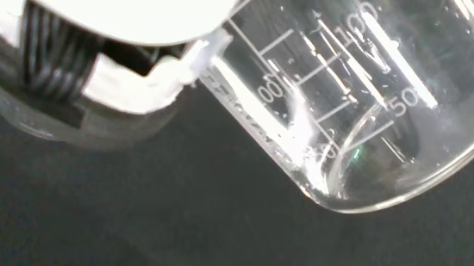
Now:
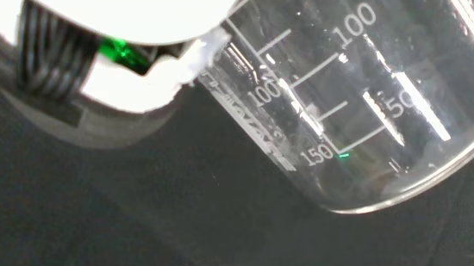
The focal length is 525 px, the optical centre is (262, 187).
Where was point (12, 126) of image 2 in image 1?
[33, 180]
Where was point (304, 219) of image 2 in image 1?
[348, 258]
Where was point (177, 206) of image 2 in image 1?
[209, 252]
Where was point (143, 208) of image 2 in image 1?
[173, 257]
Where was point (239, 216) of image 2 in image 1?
[276, 259]
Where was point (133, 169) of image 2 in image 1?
[160, 216]
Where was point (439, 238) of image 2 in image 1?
out of view
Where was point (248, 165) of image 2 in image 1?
[282, 204]
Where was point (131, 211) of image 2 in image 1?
[161, 260]
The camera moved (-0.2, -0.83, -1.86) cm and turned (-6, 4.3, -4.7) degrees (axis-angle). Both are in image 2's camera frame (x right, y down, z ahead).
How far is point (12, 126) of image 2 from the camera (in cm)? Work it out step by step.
Same point in image 1: (33, 180)
Lens distortion: small
Corrected for the turn = (33, 180) rotated by (6, -4.3, 4.7) degrees = (-14, 102)
Disparity in x = -14 - 12 = -26 px
Pixels from centre = -14 - 262 = -276 px
Depth = (focal length × move right - pixels from centre × move ahead) / disparity = (525 × (-0.2) - (-276) × (-1.86)) / (-26) = (-105 - 513.36) / (-26) = -618.36 / (-26) = 23.8 cm
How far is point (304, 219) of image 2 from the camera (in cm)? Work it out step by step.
Same point in image 1: (348, 258)
Lens distortion: small
Corrected for the turn = (348, 258) rotated by (6, -4.3, 4.7) degrees = (304, 207)
Disparity in y = 207 - 219 = -12 px
Pixels from centre = 207 - 187 = 20 px
Depth = (focal length × move down - pixels from centre × move ahead) / disparity = (525 × (-0.83) - 20 × (-1.86)) / (-12) = (-435.75 - (-37.2)) / (-12) = -398.55 / (-12) = 33.2 cm
